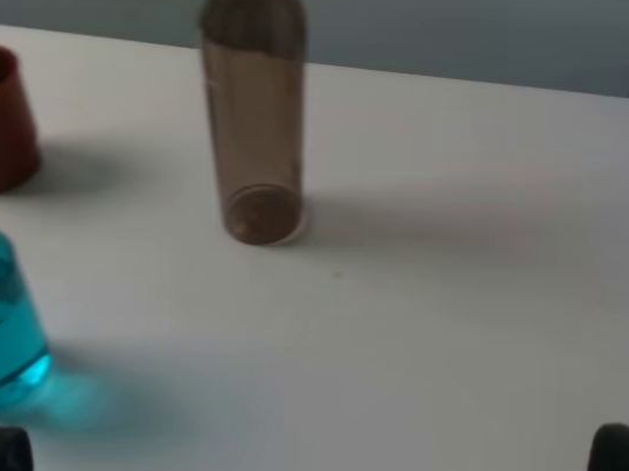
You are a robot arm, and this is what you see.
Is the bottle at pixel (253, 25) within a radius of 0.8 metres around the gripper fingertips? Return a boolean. true
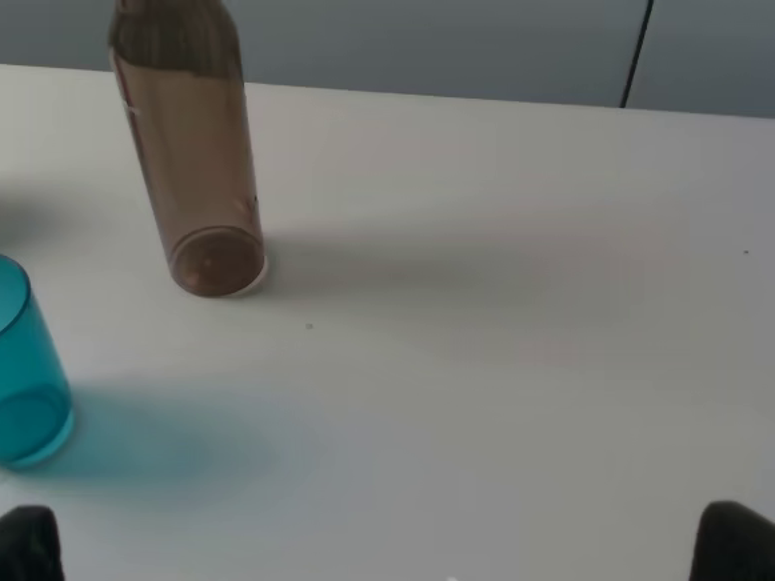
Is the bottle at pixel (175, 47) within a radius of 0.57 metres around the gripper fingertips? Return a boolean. true
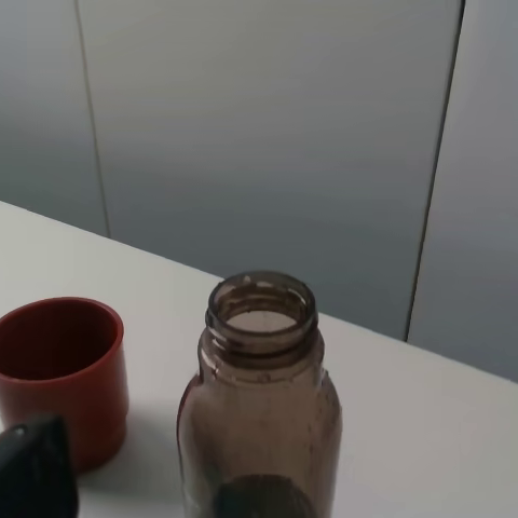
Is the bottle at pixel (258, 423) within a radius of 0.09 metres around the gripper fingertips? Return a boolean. false
